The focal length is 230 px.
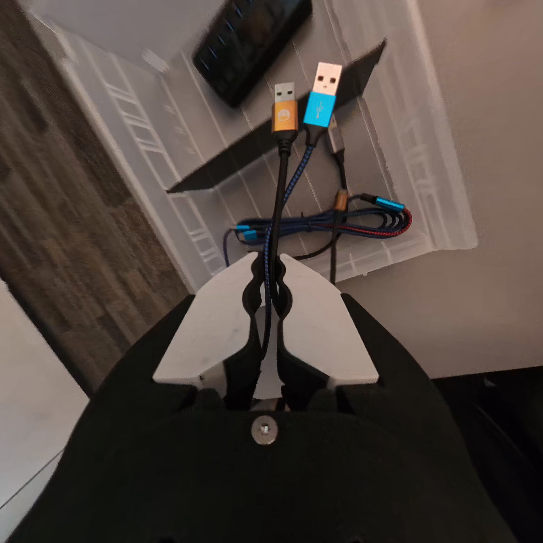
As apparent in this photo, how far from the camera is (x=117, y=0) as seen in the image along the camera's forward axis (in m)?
0.178

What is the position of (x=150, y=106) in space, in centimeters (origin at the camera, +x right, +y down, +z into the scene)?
(-12.4, -16.9, 23.3)

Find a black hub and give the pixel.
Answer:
[249, 50]

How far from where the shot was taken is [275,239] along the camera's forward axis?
123 millimetres

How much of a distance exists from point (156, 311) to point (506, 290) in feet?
5.108

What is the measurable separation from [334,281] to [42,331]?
2.620 m

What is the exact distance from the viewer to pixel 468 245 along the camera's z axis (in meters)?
0.146

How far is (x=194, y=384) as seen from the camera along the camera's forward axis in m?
0.063

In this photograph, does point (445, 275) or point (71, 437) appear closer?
point (71, 437)

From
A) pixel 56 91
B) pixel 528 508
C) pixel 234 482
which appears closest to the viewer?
pixel 234 482

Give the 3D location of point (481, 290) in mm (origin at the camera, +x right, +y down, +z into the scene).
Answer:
(221, 20, 240)

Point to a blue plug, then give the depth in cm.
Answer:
(318, 108), 11.4 cm

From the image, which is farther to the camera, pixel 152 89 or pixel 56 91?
pixel 56 91

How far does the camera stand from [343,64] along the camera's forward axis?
20.7 cm

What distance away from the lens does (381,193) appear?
23.4 centimetres

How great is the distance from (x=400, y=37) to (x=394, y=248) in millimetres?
141

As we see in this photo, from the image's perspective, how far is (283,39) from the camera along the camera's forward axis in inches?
7.90

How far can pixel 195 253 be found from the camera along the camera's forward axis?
0.740 ft

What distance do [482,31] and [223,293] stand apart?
0.282 meters

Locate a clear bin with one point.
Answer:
(426, 176)

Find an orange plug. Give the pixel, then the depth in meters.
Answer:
(284, 117), 0.113 meters
